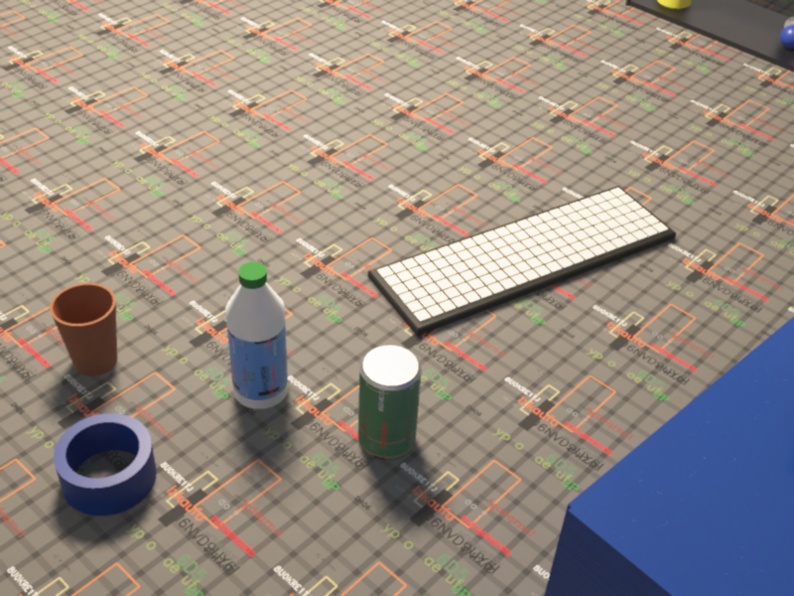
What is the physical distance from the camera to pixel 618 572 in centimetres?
65.4

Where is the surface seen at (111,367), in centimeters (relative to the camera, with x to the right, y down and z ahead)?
(-34.3, 8.3, 120.9)

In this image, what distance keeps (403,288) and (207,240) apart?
292 millimetres

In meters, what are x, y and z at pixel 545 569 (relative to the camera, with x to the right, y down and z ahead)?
(0.152, 0.278, 1.030)

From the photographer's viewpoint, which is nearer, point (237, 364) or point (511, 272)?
point (237, 364)

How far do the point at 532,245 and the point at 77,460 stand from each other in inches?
26.12

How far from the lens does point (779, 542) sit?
25.80 inches

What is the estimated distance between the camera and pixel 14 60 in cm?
174.3

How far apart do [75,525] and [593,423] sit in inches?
23.12

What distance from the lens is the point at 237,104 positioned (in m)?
1.667

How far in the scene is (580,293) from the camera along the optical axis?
135.1cm

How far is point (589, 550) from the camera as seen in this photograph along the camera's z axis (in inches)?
26.34

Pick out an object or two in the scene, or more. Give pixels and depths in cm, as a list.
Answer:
- cup [91, 338]: 115.1 cm
- bottle [257, 340]: 110.0 cm

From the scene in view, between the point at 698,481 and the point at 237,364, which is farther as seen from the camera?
the point at 237,364

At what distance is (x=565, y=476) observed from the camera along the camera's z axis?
44.12 inches

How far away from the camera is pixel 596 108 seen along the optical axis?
1706 millimetres

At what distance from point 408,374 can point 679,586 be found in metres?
0.471

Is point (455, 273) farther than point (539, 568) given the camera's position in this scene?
Yes
